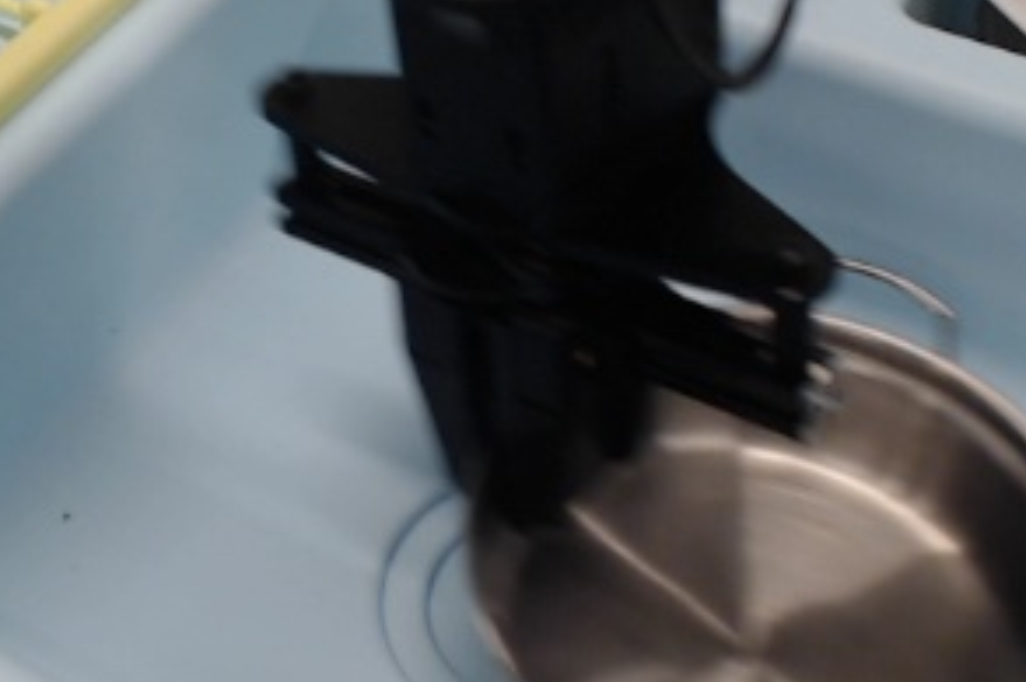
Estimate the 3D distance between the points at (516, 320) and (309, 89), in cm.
5.4
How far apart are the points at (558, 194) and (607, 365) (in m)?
0.031
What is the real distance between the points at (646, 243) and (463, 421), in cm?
5.5
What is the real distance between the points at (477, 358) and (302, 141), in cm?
4.6
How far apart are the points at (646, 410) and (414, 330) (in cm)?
4.2
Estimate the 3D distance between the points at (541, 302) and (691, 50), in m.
0.044
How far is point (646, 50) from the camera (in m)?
0.310
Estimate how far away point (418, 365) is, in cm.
34.2
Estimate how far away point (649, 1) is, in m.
0.306
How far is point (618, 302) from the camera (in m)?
0.315
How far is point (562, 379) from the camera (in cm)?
32.0
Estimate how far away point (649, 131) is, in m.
0.318
